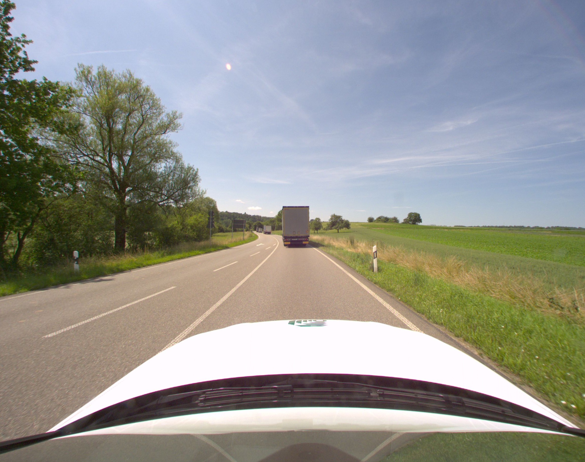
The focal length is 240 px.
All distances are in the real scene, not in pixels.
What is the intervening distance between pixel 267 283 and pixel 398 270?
174 inches

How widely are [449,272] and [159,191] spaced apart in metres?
28.5

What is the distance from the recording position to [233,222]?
42957 mm

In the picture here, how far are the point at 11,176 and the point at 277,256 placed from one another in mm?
12108

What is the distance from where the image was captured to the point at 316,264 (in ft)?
35.6

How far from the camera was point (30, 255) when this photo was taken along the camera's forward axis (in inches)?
644

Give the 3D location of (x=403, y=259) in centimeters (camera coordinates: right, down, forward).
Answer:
(433, 109, 895)

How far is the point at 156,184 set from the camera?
83.4 ft

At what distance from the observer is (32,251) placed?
16.2 m

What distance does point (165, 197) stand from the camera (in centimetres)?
2370

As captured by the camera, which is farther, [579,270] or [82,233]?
[82,233]

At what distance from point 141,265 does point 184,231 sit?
69.7 ft

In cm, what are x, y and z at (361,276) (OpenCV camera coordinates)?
(237, 153, 792)

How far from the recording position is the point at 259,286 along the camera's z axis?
6769 millimetres

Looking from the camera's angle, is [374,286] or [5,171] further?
[5,171]

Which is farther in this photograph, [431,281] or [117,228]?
[117,228]

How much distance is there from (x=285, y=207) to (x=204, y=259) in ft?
31.6

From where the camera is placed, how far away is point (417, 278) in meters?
6.29

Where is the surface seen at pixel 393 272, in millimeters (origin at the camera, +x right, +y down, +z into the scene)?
(3258, 1321, 7412)

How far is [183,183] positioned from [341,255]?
62.8 ft

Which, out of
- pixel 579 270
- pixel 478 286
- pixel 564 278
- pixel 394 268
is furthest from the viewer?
pixel 579 270

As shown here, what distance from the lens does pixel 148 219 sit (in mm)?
22828

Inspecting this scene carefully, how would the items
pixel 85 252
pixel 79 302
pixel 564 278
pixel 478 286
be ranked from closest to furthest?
pixel 478 286 < pixel 79 302 < pixel 564 278 < pixel 85 252
